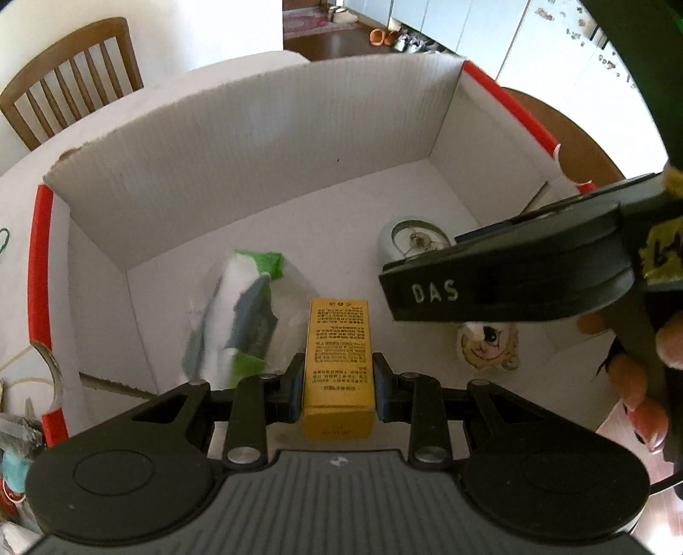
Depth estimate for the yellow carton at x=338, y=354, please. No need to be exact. roughly 5 inches
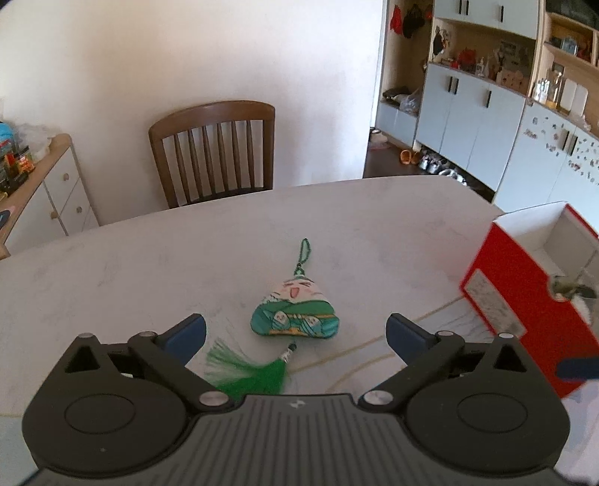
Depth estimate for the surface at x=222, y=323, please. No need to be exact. roughly 11 inches
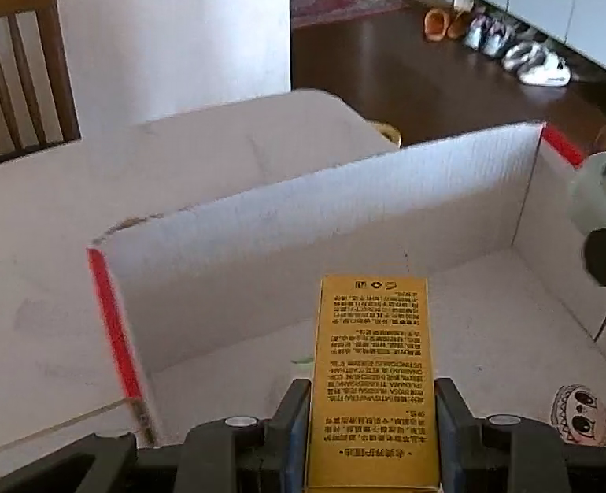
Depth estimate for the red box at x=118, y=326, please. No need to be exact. roughly 10 inches
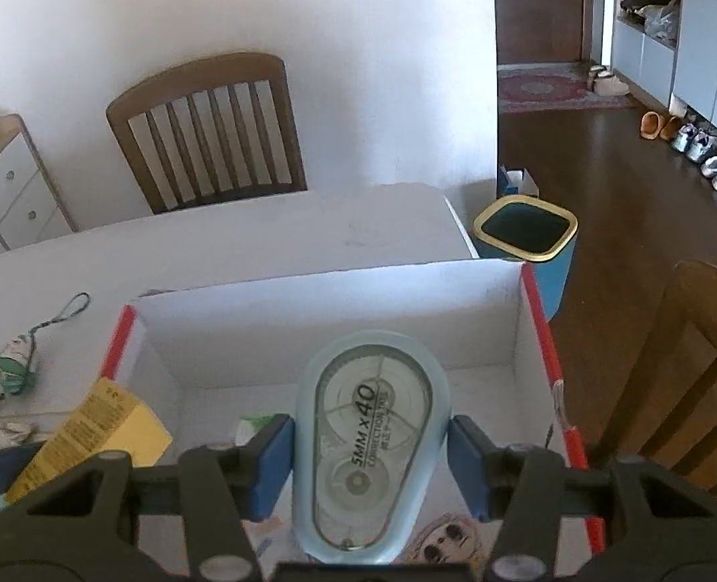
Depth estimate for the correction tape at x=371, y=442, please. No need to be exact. roughly 5 inches
